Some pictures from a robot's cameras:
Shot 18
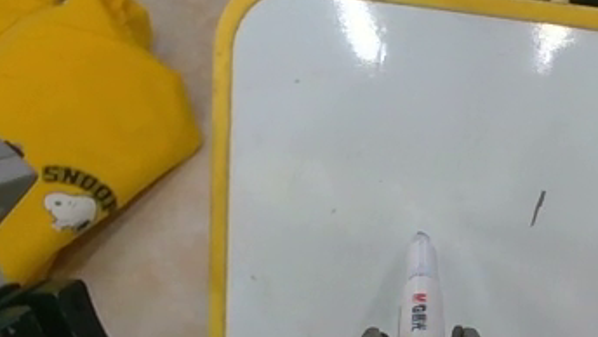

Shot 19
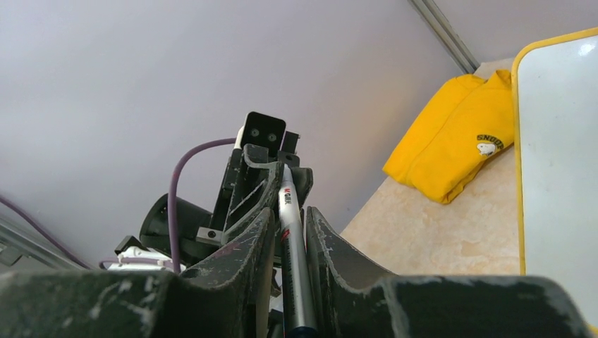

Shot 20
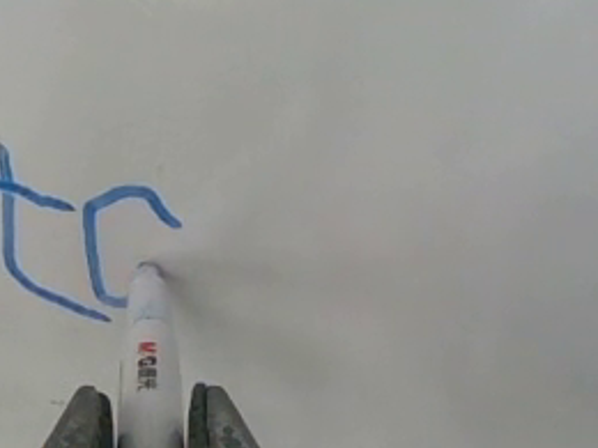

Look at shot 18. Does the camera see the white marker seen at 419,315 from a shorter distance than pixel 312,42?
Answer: Yep.
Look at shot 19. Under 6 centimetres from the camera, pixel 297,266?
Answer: Nope.
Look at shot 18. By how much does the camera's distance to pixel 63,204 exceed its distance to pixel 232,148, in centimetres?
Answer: 23.4
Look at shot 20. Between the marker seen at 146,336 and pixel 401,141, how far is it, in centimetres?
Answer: 6.0
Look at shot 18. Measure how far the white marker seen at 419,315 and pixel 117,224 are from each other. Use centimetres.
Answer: 39.2
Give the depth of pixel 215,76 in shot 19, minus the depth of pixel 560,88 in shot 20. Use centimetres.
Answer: 51.4
